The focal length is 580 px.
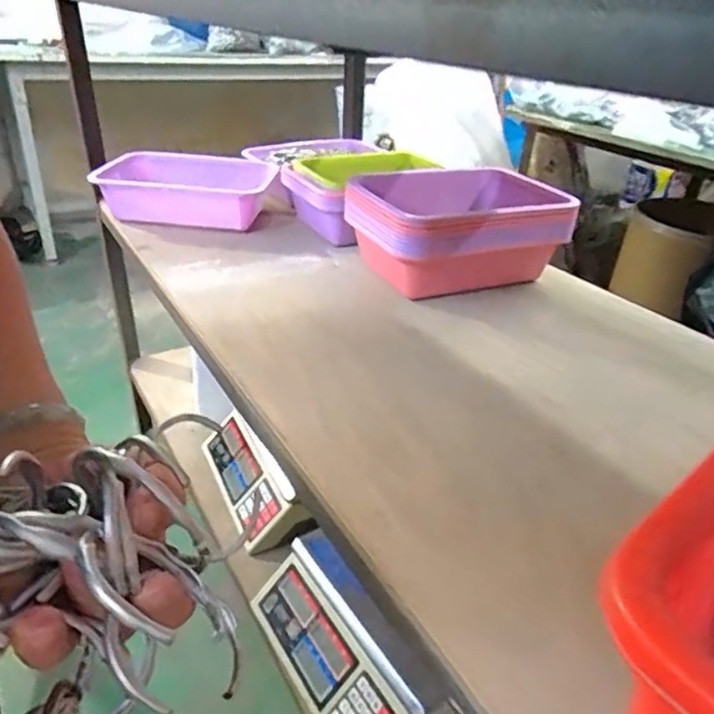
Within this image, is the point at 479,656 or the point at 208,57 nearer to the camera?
the point at 479,656

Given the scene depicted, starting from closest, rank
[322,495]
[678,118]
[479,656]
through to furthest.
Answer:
1. [479,656]
2. [322,495]
3. [678,118]

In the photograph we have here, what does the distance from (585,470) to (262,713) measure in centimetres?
62.2

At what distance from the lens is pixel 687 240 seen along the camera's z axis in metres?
1.496

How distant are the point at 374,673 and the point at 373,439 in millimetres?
301

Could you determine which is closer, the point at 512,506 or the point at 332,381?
the point at 512,506

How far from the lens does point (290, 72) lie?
2.091m

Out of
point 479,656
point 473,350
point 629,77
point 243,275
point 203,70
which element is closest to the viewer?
point 629,77

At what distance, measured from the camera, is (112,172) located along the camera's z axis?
1.044m

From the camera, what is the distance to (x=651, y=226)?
1.574 m

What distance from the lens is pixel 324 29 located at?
1.021ft

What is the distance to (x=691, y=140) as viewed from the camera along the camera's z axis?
4.521 feet

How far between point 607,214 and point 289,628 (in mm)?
1913

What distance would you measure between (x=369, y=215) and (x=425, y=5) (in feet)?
1.912

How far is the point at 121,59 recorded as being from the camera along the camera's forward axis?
6.829 feet

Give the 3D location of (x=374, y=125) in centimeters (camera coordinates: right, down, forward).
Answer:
(7.0, -90.7, 229.1)

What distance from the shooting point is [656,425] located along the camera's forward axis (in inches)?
23.37

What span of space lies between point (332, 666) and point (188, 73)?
2111 mm

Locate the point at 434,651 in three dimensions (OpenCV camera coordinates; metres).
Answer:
(0.051, 0.193, 0.383)

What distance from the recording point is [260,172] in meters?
1.120

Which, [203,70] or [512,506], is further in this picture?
[203,70]

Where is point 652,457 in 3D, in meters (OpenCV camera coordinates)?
(0.274, 0.093, 0.541)

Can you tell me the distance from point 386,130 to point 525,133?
78.4cm
